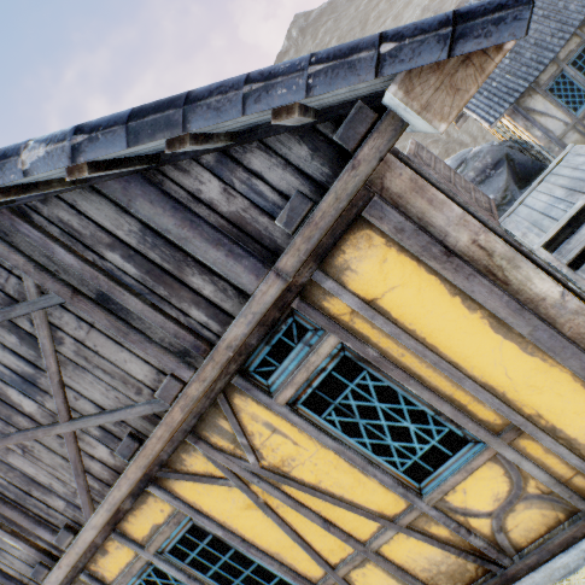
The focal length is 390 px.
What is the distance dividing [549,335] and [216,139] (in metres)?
2.30

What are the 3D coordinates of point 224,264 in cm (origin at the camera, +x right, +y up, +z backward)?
(-39, 17, -232)

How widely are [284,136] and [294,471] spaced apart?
2.59m

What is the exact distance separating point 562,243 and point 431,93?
5.30 metres

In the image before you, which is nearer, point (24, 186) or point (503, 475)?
point (24, 186)

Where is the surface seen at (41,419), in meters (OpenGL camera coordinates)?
(-1.89, -0.94, -3.17)

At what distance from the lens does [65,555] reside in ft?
12.1

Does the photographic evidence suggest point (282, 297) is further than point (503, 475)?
No

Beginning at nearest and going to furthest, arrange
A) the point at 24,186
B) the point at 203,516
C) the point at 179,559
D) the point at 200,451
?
the point at 24,186 → the point at 200,451 → the point at 203,516 → the point at 179,559

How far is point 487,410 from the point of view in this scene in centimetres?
271

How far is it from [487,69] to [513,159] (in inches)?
586

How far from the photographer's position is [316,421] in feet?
9.93

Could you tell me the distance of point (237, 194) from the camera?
7.13 feet

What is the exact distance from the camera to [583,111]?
1077 centimetres

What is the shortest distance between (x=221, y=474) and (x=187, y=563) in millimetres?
1226

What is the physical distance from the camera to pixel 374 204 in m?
2.26

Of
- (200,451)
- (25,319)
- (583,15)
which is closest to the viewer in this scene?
(25,319)

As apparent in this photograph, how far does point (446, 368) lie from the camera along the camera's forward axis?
2601 millimetres

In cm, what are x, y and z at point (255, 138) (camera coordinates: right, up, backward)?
(-19, 82, -199)

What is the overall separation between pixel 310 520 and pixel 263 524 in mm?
448

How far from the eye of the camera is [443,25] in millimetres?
1137

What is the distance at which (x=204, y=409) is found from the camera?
10.2ft

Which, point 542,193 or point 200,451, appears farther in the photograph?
point 542,193
